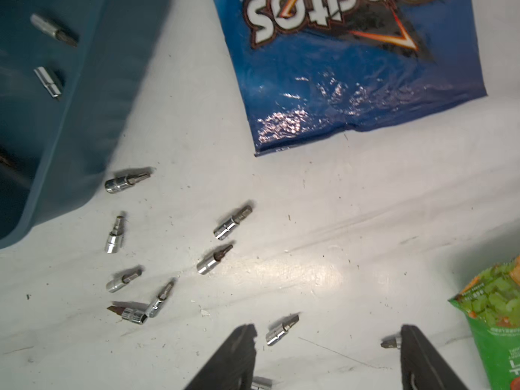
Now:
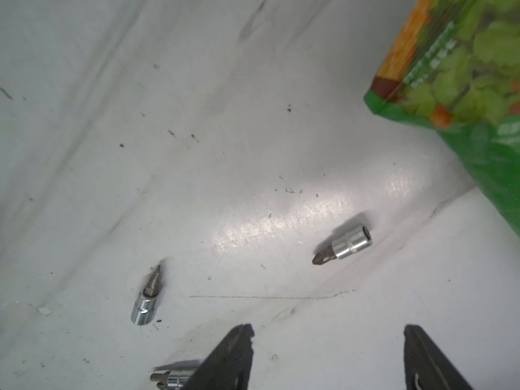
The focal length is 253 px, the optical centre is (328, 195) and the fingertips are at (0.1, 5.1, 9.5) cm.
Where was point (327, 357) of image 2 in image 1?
out of view
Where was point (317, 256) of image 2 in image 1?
[385, 342]
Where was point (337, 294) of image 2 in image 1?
[381, 367]
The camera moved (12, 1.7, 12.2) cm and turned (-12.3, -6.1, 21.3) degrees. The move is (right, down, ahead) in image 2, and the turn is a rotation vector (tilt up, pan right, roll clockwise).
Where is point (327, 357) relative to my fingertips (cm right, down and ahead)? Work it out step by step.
Same point in image 1: out of view, so can't triangulate
Estimated depth ≈ 17.2 cm
Right of the camera ≈ -0.1 cm
Down from the camera ≈ 10.2 cm
Offset = (right, down, depth) - fingertips = (-0.1, 10.2, 17.2) - (0.1, 5.1, 9.5) = (-0.2, 5.1, 7.7) cm
Would the fingertips close on that exact spot? no
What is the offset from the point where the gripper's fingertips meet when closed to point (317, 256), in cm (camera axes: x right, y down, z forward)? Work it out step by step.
Same point in image 1: (385, 342)
Lens distortion: small
Without the rotation = (385, 342) rotated by (12.3, 6.1, -21.3) degrees = (446, 249)
Shift in x = 446 - 317 = 129 px
Pixels from centre = 446 - 328 = 118 px
Depth = (focal length · move right - pixels from centre · move ahead) / shift = (253 · 12 - 118 · 12.2) / 129 = (3036 - 1439.6) / 129 = 1596.4 / 129 = 12.4 cm
Right of the camera ≈ -0.5 cm
Down from the camera ≈ 2.8 cm
Offset = (right, down, depth) - fingertips = (-0.5, 2.8, 12.4) - (0.1, 5.1, 9.5) = (-0.6, -2.3, 2.9) cm
Would the fingertips close on that exact spot? no
